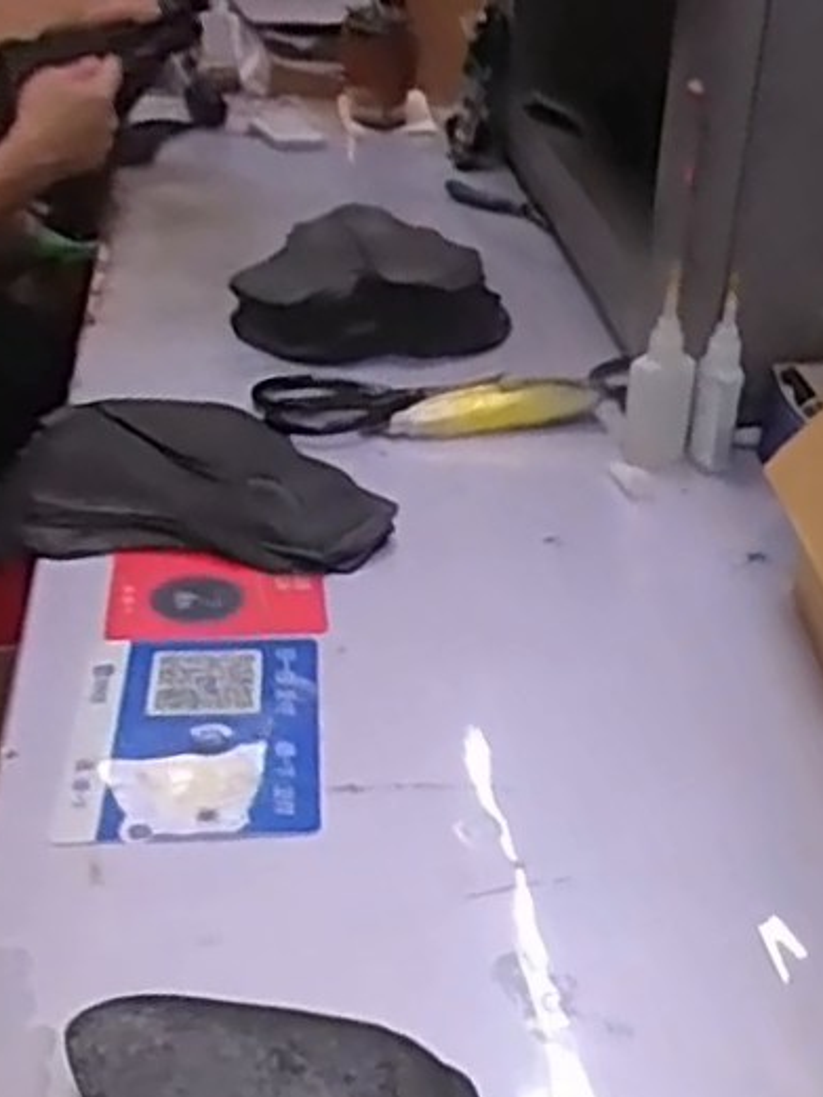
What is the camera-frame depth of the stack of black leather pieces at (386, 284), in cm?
112.0
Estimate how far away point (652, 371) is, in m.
0.907
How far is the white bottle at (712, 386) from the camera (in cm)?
92.1
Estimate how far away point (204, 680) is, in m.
0.698
